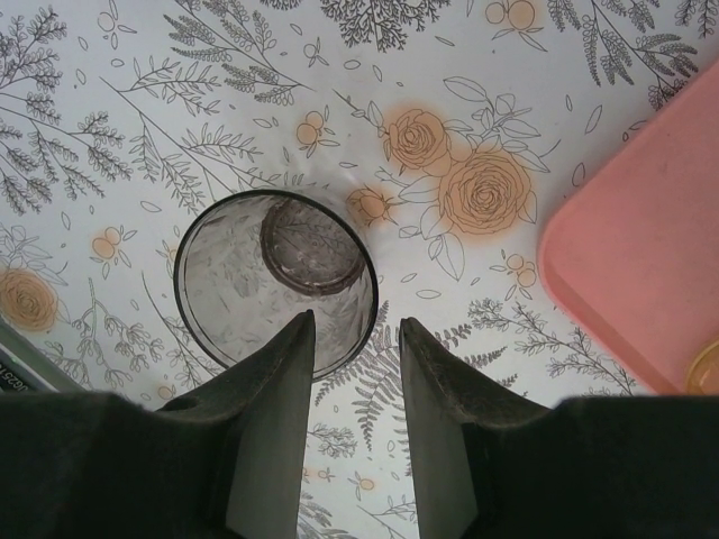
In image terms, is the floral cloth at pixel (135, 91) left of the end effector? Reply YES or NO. YES
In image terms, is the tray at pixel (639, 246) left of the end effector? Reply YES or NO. NO
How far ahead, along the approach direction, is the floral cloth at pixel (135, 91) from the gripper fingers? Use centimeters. about 12.2 centimeters
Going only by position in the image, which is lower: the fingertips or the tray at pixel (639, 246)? the fingertips
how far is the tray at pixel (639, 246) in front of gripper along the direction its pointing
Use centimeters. about 6.2 centimeters
